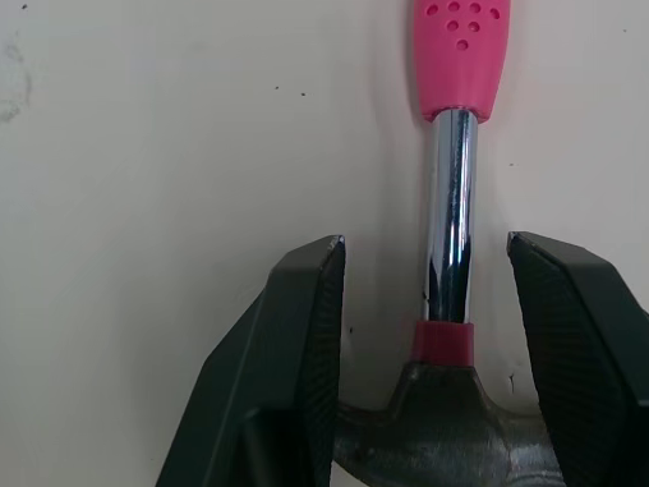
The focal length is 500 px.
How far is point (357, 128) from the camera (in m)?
0.112
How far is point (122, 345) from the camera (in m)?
0.098
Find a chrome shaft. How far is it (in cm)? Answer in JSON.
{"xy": [447, 247], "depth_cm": 10.4}
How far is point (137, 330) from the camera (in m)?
0.099
